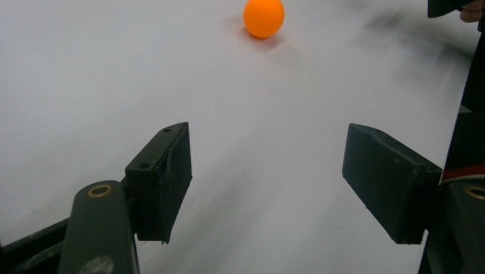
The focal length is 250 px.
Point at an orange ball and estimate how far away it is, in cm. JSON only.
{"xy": [263, 15], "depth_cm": 22.8}
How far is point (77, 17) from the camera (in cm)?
21.6
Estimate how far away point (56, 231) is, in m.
0.063
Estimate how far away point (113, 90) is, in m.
0.180
